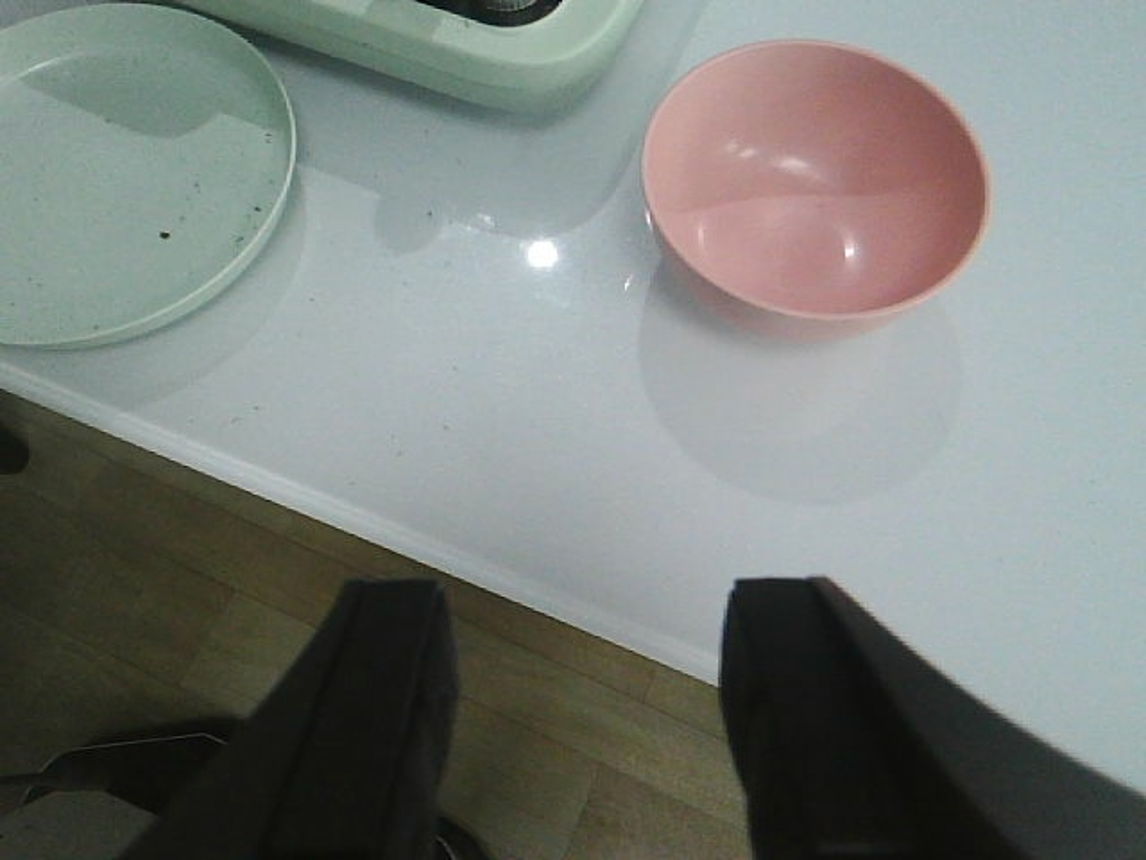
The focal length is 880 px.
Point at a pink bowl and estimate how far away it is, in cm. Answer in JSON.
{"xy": [817, 180], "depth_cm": 39.1}
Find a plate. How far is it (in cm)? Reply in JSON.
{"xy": [149, 124], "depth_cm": 41.6}
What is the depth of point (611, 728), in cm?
106.0
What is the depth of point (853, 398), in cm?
36.8
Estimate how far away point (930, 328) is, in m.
0.38
